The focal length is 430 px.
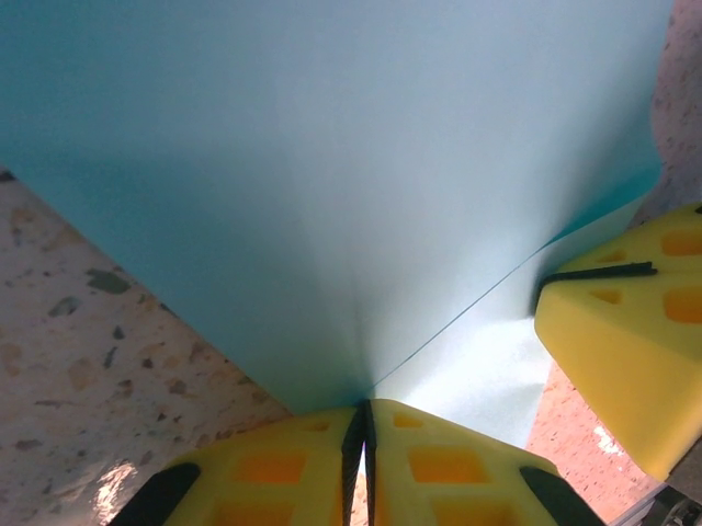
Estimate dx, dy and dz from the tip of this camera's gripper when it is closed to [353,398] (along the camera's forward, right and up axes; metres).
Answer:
(-0.005, -0.001, 0.006)

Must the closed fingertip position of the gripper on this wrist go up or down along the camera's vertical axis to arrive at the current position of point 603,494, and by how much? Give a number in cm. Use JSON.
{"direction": "down", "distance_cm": 8.6}

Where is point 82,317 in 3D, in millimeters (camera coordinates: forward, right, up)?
(55, -35, -7)

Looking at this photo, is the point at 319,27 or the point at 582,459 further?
the point at 582,459

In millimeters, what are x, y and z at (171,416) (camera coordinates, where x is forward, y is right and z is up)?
(69, -29, -25)

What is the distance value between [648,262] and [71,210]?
0.099 m

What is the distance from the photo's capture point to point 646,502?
0.278 meters

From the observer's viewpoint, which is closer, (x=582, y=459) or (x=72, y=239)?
(x=72, y=239)

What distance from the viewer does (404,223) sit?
0.072 metres

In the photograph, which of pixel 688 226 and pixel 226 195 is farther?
pixel 688 226

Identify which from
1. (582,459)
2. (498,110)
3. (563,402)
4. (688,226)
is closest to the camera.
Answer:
(498,110)

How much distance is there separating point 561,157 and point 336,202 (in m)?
0.048

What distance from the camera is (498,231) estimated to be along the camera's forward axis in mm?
84

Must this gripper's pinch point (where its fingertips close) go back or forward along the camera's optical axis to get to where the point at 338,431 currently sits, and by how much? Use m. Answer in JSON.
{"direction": "back", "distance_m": 0.020}

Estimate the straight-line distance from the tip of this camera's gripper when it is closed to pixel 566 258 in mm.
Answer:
61

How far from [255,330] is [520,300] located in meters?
0.062

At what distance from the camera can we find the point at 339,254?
6.9 centimetres

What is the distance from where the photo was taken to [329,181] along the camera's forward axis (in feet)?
0.206

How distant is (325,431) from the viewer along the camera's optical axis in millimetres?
73

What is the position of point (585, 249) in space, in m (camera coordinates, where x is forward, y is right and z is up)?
(0.101, 0.056, 0.003)

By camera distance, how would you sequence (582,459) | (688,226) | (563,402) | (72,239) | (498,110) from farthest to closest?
(582,459) → (563,402) → (688,226) → (498,110) → (72,239)

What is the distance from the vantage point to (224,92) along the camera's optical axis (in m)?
0.051

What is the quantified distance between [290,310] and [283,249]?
0.038ft

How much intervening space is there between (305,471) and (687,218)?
0.318 feet

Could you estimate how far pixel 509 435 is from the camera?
130 millimetres

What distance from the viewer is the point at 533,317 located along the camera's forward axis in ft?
0.343

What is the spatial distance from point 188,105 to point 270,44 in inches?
0.48
